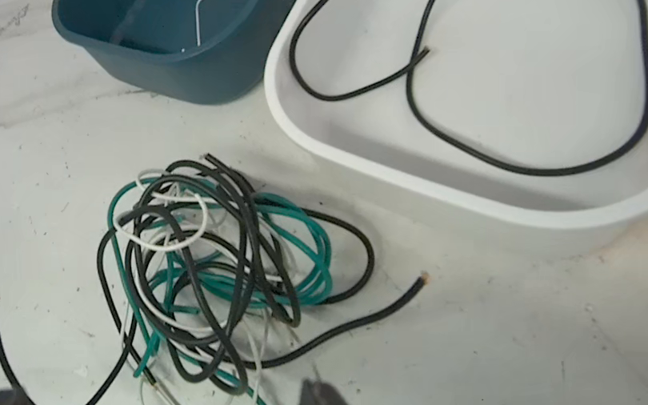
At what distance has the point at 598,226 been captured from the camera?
216mm

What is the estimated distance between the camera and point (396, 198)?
259mm

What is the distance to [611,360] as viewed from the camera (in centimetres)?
26.2

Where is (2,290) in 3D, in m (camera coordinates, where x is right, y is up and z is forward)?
(-0.206, -0.057, 0.320)

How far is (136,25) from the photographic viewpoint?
389 mm

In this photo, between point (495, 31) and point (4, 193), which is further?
point (4, 193)

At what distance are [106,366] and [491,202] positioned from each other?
206mm

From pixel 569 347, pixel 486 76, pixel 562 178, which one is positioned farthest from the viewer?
pixel 486 76

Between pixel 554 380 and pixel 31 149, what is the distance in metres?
0.330

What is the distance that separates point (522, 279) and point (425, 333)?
46 mm

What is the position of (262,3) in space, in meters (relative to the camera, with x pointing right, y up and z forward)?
(-0.033, 0.102, 0.291)

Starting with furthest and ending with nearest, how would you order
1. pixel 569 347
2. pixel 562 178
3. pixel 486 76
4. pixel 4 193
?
pixel 4 193
pixel 486 76
pixel 562 178
pixel 569 347

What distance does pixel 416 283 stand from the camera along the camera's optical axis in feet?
0.924

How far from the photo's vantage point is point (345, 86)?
0.328 meters

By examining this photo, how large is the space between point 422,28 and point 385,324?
155mm

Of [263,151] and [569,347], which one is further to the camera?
[263,151]

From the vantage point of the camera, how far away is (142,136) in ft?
1.143

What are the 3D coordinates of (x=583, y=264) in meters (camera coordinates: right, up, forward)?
(0.101, -0.020, 0.276)

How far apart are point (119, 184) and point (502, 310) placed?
21.7 centimetres

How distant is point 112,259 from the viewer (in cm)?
31.5

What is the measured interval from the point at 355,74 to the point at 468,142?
7.0 centimetres

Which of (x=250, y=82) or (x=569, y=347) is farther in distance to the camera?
(x=250, y=82)

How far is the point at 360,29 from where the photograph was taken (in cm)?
33.9
